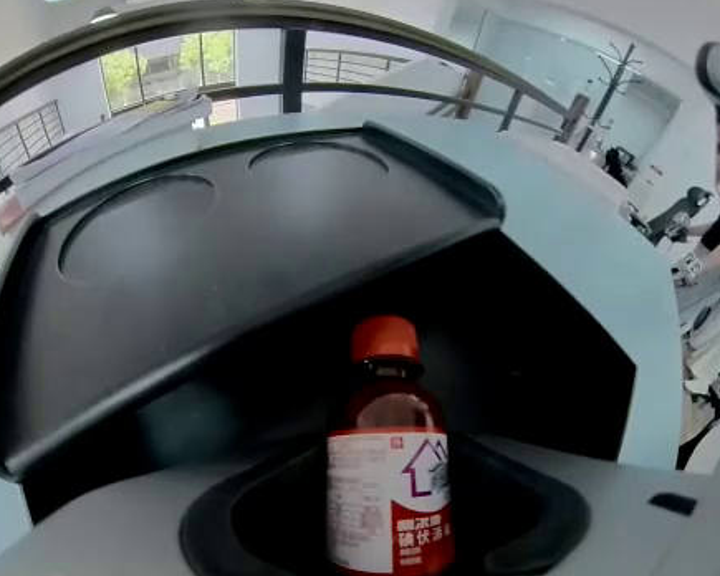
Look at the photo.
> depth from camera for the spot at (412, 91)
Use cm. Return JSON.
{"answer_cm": 87.0}
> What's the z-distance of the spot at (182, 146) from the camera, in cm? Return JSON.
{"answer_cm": 30.0}
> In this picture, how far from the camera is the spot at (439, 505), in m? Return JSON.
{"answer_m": 0.062}
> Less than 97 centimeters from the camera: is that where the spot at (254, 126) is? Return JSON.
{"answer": true}
